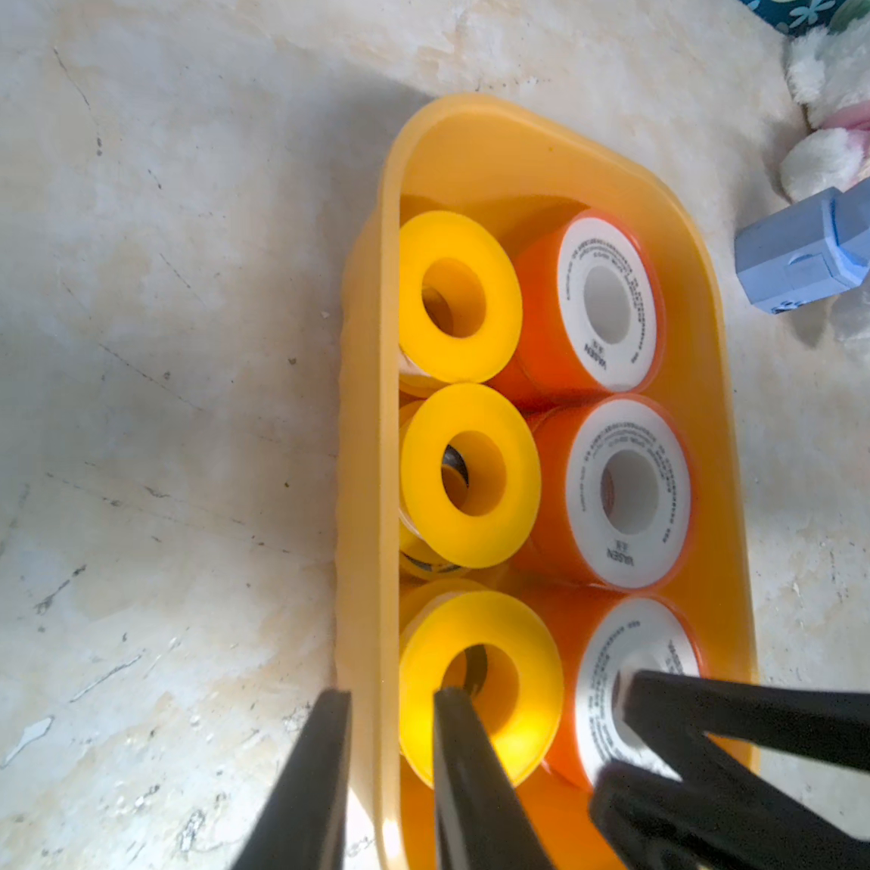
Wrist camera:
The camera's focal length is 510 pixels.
What is the fingertip distance to the yellow sealing-tape roll near (461, 308)? (in inches) A rough figure will do. Use a full sentence.

The gap from the gripper tips to the yellow sealing-tape roll near (461, 308) is around 5 inches.

